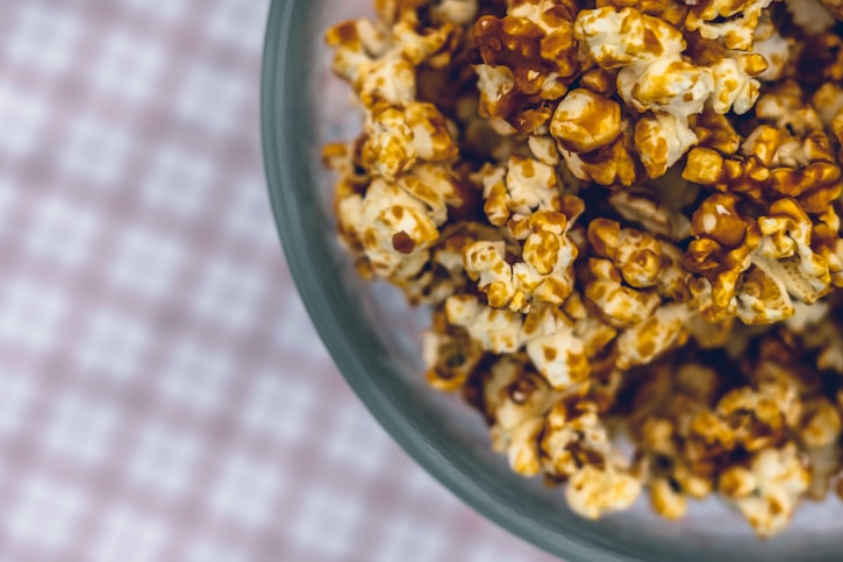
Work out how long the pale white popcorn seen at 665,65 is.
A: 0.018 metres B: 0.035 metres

B

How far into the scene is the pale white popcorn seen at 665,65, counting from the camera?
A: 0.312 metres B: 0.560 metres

A

